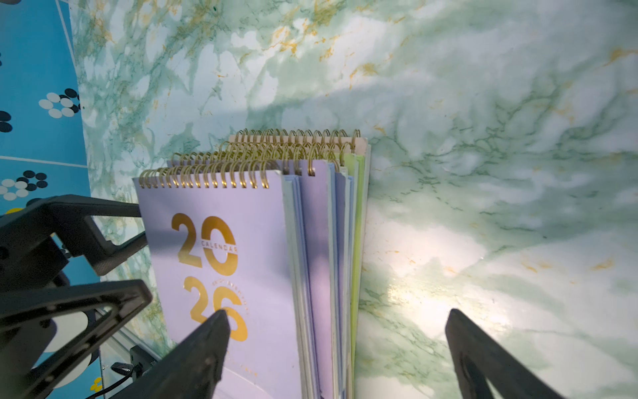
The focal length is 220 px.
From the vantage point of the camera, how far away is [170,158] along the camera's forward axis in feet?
0.99

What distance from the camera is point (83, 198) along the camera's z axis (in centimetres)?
18.1

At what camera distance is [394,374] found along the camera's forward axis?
0.568 ft

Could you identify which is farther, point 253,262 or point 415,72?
point 415,72

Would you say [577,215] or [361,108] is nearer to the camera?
[577,215]

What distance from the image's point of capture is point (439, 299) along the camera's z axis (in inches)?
6.04

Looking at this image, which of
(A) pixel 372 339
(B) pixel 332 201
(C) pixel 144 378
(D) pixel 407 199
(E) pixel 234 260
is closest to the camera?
(C) pixel 144 378

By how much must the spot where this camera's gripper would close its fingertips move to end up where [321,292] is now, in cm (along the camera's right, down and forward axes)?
(-0.5, -0.3, 2.3)

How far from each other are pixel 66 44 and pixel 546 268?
2.569 ft

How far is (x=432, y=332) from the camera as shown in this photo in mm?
157

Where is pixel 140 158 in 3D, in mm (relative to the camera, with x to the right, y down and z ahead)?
(-293, -54, 341)

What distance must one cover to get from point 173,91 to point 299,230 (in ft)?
0.94

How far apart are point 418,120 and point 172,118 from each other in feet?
0.99

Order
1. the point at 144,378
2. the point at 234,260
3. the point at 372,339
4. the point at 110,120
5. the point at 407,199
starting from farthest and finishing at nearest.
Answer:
the point at 110,120 > the point at 372,339 > the point at 407,199 > the point at 234,260 > the point at 144,378

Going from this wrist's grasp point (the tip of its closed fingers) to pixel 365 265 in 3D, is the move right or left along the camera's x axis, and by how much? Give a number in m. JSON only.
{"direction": "right", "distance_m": 0.027}

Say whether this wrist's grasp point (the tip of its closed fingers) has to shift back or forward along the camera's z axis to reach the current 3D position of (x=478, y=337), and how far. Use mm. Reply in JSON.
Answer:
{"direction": "back", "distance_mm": 21}

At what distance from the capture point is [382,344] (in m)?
0.18

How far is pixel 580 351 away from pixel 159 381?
197 millimetres

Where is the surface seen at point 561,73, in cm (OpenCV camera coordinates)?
(12.1, -6.0, 11.7)

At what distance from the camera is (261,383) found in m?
0.15

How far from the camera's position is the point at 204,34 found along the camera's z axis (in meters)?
0.25

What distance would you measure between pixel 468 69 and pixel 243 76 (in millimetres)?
197

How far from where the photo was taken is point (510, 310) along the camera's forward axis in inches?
5.32

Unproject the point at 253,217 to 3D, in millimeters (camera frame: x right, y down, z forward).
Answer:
(-43, 11, 123)

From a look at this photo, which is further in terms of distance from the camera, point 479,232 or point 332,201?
point 479,232

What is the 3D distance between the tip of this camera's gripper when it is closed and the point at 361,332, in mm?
107
